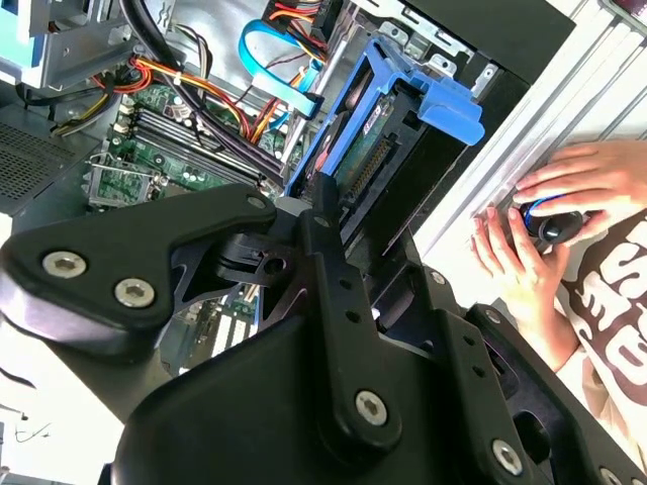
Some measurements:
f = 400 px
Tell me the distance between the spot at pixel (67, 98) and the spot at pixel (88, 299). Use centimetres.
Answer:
I get 39.3 cm.
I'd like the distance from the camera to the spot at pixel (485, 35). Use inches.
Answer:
Looks like 8.4 in.
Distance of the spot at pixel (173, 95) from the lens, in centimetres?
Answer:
Depth: 37.7 cm.
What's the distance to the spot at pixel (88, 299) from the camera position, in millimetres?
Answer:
62 mm from the camera.
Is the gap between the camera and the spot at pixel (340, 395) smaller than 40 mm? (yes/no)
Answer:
no
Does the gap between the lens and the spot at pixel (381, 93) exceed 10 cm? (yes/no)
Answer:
yes
